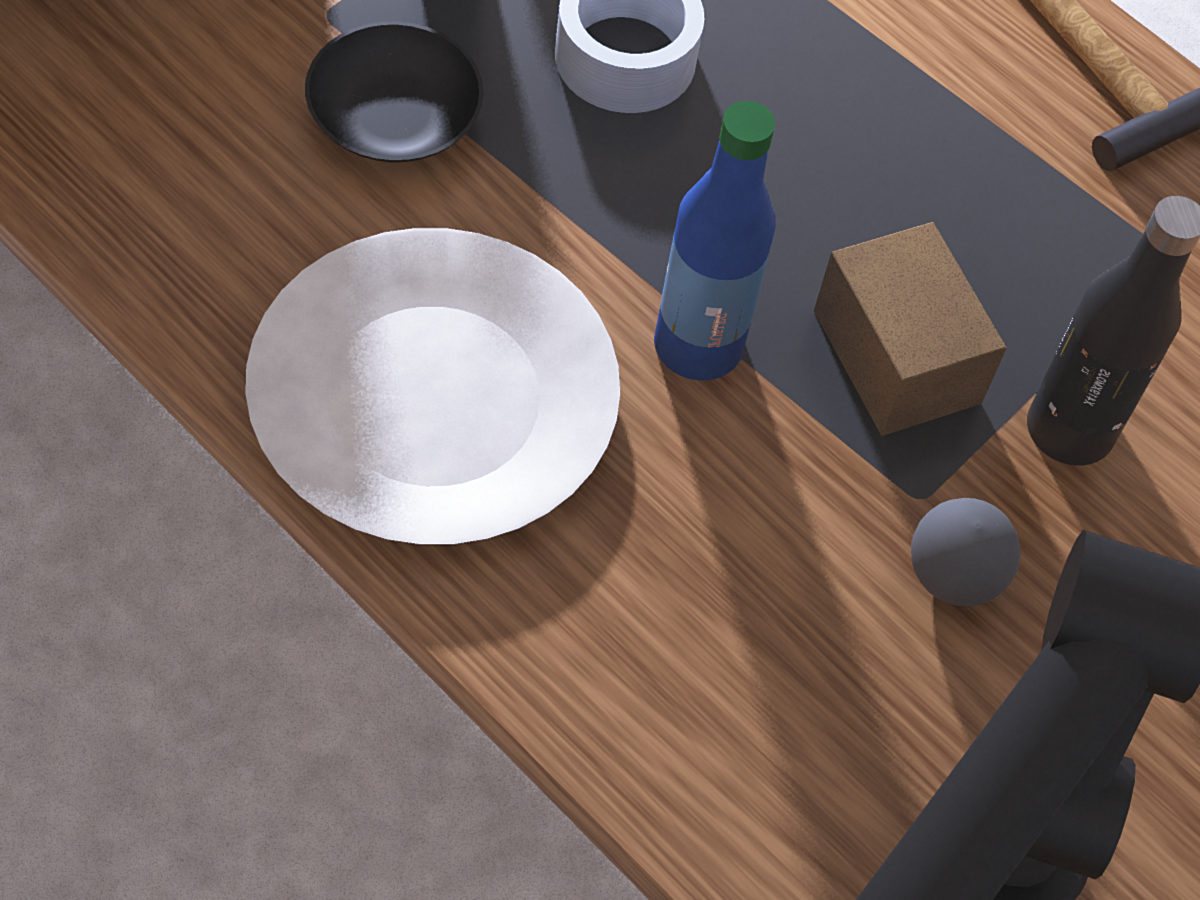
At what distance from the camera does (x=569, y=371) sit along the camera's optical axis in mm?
1433

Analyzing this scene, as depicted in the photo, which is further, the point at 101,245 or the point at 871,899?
the point at 101,245

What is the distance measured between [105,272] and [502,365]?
0.269 meters

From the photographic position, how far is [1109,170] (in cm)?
156.6

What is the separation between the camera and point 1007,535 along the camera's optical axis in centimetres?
134.2

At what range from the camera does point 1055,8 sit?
161.8 centimetres

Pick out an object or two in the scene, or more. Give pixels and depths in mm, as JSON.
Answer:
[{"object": "bottle", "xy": [1115, 341], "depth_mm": 1325}, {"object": "ball", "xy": [965, 552], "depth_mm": 1332}]

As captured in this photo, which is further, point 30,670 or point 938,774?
point 30,670

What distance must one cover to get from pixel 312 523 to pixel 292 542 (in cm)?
101.9

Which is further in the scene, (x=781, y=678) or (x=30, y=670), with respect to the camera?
(x=30, y=670)

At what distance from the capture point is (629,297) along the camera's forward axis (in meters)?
1.481

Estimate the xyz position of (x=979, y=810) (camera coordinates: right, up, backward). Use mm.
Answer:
(184, -175, -1075)

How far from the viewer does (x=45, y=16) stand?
156.0 centimetres

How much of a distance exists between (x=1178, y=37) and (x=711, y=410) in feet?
5.429

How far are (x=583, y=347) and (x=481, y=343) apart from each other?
6.7 centimetres

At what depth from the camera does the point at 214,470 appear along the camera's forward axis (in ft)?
7.927

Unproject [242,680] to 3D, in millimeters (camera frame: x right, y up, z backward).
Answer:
(-370, -239, -2293)

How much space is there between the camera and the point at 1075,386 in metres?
1.378
